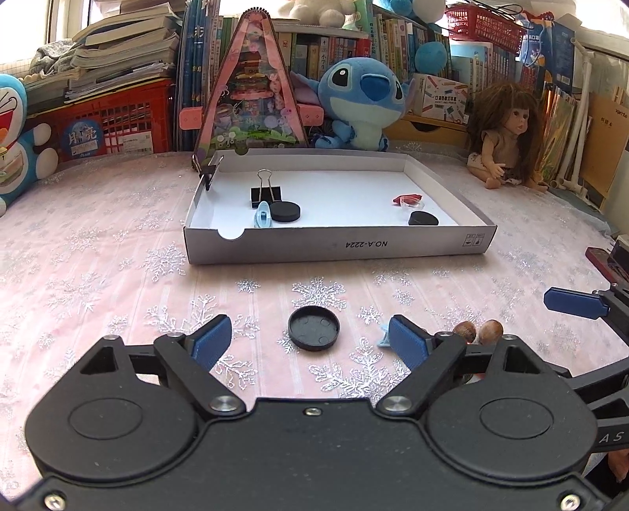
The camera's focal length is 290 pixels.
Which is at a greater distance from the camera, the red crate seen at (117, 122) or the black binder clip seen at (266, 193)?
The red crate
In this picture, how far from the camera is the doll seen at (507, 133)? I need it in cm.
48.2 cm
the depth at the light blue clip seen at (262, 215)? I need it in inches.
11.1 in
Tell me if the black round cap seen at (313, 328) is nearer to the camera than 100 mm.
No
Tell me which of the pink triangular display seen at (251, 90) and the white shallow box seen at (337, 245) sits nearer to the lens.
The white shallow box
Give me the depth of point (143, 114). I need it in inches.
16.4 in
